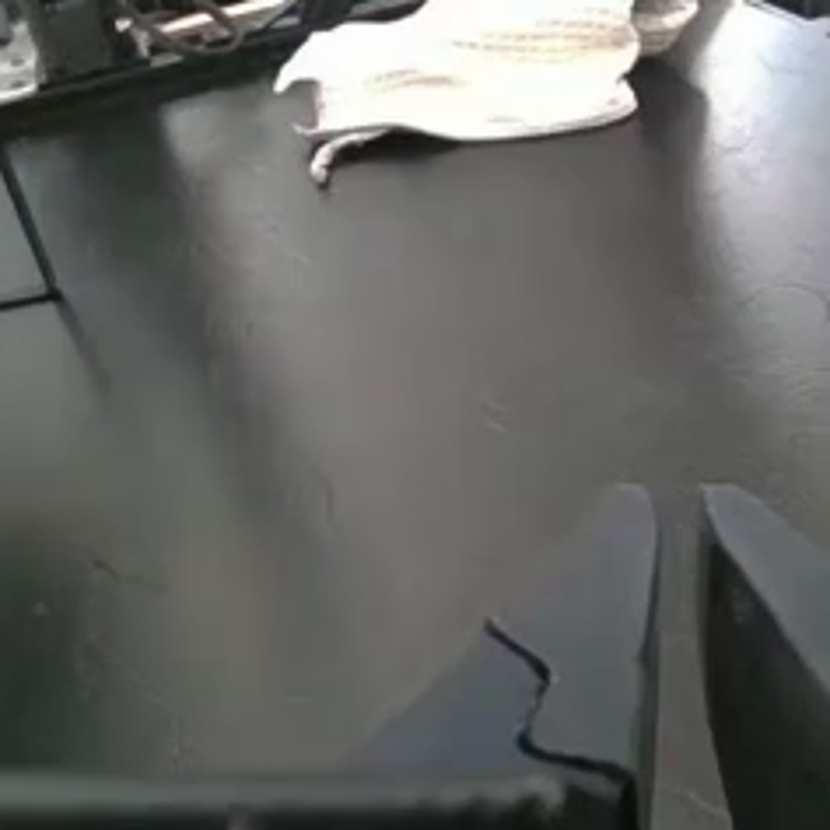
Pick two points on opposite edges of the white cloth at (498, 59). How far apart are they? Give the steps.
Real size ≈ 19.4 cm
Endpoints: (315, 96), (686, 22)
Size in pixels = √((686 - 315)² + (96 - 22)²) = 378 px
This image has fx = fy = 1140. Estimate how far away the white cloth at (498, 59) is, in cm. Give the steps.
Depth = focal length × real size / size in pixels = 1140 × 19.4 / 378 = 58.5 cm
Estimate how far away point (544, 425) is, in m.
0.35
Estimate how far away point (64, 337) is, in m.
0.44
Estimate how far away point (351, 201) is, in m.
0.51
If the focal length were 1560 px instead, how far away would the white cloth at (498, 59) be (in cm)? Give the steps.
Depth = focal length × real size / size in pixels = 1560 × 19.4 / 378 = 80.1 cm
